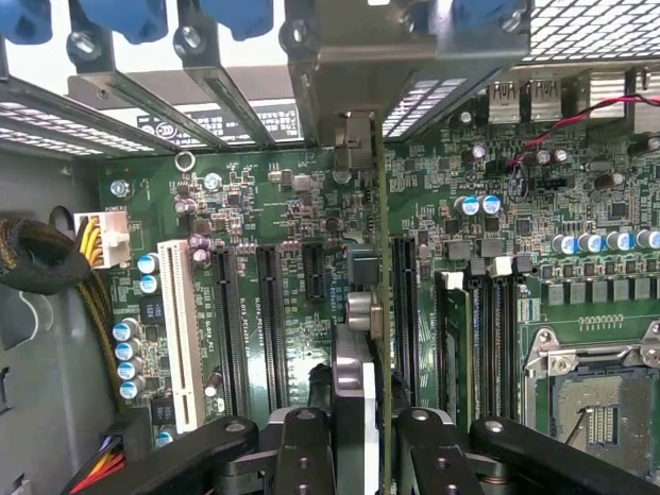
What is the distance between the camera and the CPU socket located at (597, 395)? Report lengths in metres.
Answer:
I'd say 0.200 metres.
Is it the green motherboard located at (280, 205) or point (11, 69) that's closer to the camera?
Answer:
The nearer one is point (11, 69).
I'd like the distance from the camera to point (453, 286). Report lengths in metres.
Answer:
The depth is 0.176 metres.
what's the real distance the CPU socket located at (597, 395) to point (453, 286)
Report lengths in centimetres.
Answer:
~9.9 centimetres
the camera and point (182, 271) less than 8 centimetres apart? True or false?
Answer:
False
